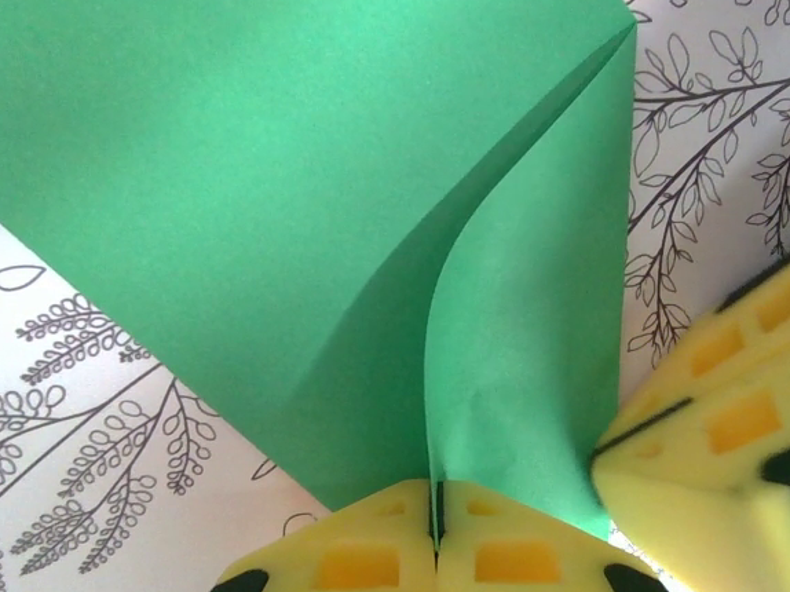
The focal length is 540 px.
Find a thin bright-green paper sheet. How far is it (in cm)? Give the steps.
Location: (343, 193)
Edge pixels: (41, 256), (622, 256)
Span in pixels = 622 - 41 = 581 px
Real span ≈ 9.3 cm
Distance = focal length * real span / span in pixels = 540 * 9.3 / 581 = 8.6 cm
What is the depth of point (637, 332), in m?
0.100
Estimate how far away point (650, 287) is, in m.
0.100
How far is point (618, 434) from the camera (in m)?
0.093
